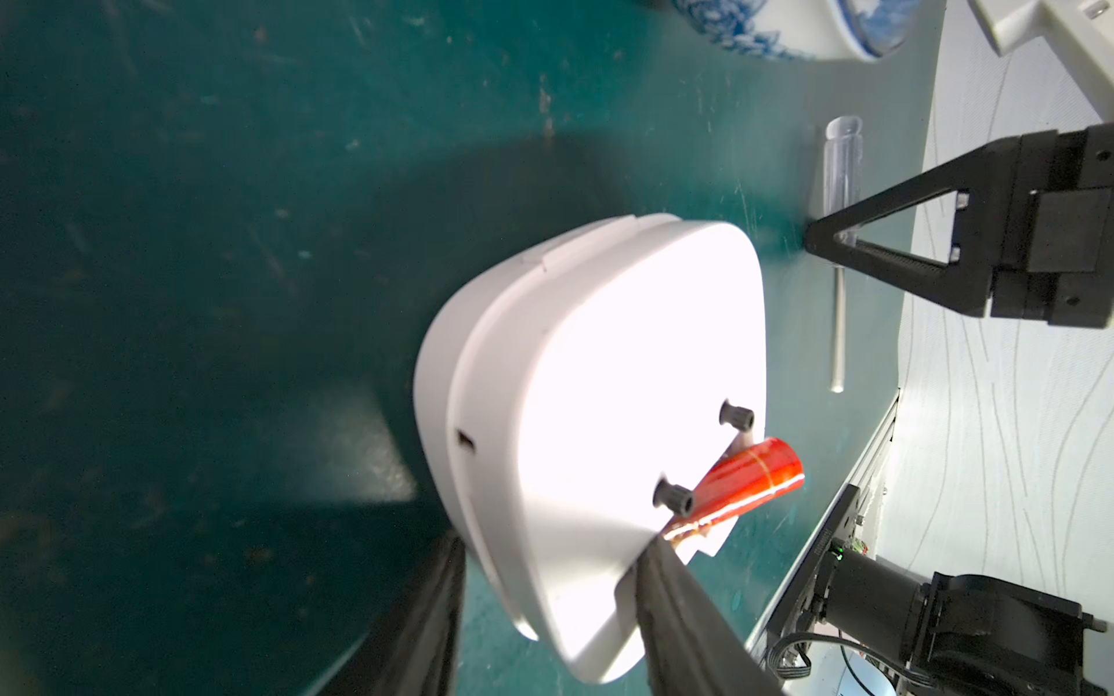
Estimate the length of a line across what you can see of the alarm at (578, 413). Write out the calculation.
Real size ≈ 7.8 cm
Opposite edges: (425, 336), (704, 477)
Apparent size = √((704 - 425)² + (477 - 336)²) = 313 px
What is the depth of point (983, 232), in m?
0.156
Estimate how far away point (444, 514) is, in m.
0.094
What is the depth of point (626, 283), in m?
0.073
